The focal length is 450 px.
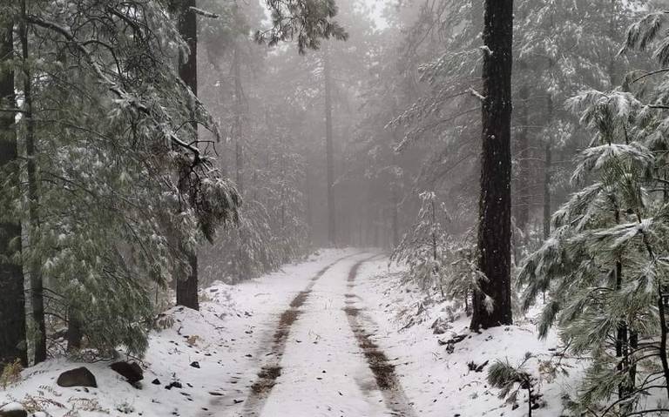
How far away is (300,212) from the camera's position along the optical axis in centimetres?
4347

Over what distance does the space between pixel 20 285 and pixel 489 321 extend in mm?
7491

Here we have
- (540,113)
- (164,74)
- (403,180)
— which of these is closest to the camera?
(164,74)

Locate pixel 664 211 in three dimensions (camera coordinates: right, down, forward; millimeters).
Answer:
(2424, 19, 3320)

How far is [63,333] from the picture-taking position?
24.2 ft

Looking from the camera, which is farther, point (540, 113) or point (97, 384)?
point (540, 113)

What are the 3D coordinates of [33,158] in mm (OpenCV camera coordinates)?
(-3923, -647, 5887)

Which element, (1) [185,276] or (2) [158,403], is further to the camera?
(1) [185,276]

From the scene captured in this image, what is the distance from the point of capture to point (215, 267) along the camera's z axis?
23250 mm

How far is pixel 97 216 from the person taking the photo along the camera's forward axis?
637 cm

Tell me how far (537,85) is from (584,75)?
5.10 ft

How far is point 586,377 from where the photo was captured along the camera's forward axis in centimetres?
382

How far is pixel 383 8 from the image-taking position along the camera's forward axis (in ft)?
139

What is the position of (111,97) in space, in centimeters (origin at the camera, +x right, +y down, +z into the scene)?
(-410, -205, 832)

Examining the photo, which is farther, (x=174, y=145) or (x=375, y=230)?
(x=375, y=230)

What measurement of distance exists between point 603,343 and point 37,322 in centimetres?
684

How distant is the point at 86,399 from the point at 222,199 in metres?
3.04

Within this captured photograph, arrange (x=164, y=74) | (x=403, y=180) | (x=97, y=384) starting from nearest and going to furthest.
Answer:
1. (x=97, y=384)
2. (x=164, y=74)
3. (x=403, y=180)

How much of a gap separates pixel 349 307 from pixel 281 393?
299 inches

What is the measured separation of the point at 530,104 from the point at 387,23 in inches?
1115

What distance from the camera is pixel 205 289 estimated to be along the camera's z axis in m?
16.5

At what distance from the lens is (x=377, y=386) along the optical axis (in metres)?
7.50

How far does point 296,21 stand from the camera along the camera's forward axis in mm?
9781
